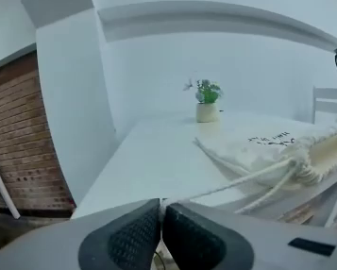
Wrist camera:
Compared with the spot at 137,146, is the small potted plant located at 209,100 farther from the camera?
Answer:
Yes.
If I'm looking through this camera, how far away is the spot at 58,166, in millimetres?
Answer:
I'd say 965 mm.
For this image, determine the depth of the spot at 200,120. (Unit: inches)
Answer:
Roughly 23.7 in.
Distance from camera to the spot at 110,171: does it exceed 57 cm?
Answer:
No.
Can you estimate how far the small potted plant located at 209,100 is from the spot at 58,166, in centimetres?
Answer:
Estimated: 119.6 cm.
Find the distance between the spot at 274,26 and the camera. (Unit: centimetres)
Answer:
Somewhere near 96.4 cm.
